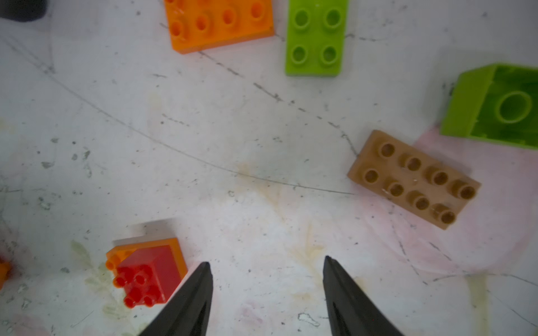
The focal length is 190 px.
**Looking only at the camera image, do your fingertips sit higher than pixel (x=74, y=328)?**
Yes.

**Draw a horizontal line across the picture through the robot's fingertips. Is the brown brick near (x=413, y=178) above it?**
Yes.

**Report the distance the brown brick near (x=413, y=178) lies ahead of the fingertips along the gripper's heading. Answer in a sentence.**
In the pointing direction, the distance still to close between the jaws and the brown brick near (x=413, y=178) is 3.5 cm.

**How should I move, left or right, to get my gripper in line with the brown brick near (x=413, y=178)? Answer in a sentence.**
In the photo, the brown brick near (x=413, y=178) is found to the right of the gripper.

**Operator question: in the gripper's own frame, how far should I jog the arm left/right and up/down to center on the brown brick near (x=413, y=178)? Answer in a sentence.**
Aligning the claw with the brown brick near (x=413, y=178) in the gripper frame takes 8.7 cm right and 3.1 cm up.

